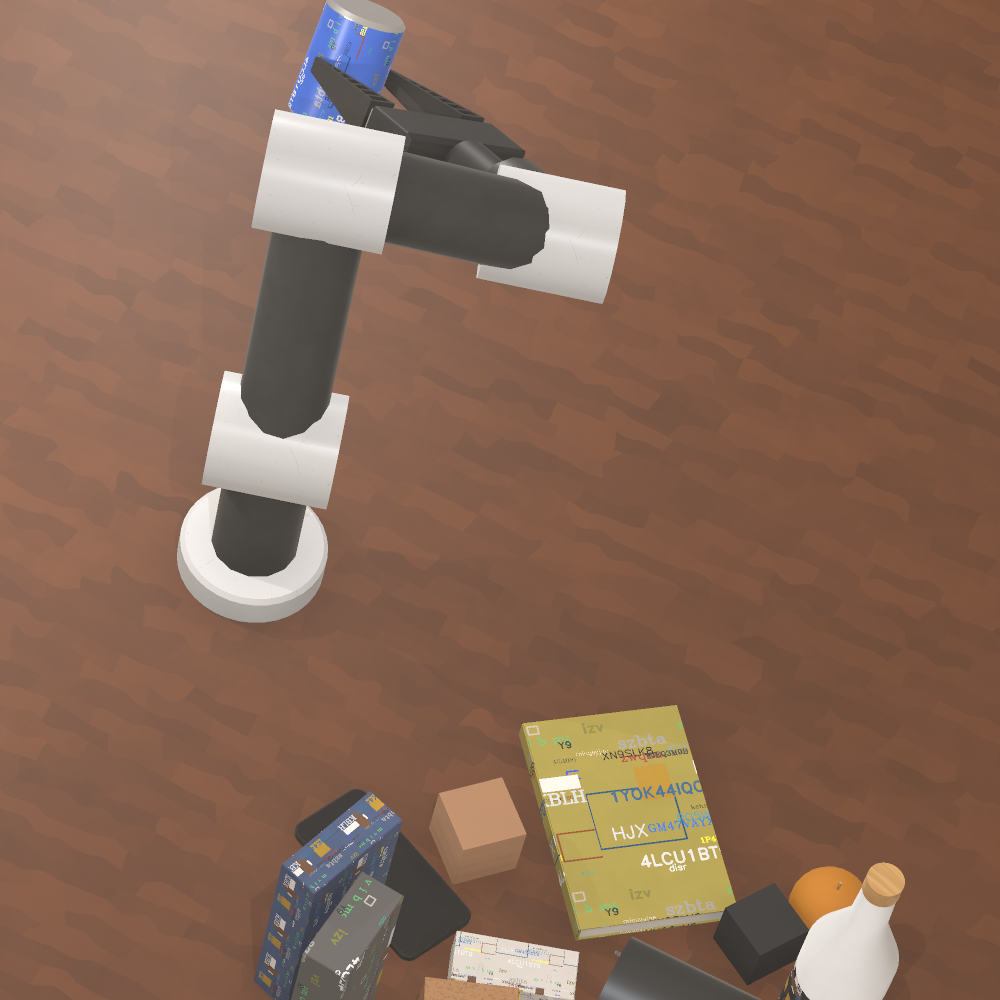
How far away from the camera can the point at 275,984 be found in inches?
139.89

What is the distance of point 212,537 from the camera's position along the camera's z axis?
377.3 cm

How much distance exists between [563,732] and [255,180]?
0.653m

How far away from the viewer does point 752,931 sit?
11.884 feet

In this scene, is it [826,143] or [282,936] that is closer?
[282,936]

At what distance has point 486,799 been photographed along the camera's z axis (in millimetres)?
3647

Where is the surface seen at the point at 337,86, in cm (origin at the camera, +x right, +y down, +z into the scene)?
(-14.1, -35.9, 379.9)

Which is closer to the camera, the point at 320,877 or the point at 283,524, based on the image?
the point at 320,877

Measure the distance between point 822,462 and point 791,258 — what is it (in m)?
0.235

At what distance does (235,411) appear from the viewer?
3617 millimetres

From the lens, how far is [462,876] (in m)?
3.655

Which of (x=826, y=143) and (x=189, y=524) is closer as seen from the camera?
(x=189, y=524)

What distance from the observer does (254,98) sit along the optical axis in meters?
4.118

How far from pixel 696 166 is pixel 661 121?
6.1 centimetres

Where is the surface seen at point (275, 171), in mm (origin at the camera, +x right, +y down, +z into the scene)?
(-177, -260, 3454)

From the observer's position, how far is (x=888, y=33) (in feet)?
14.099

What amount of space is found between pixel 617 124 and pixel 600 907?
873mm
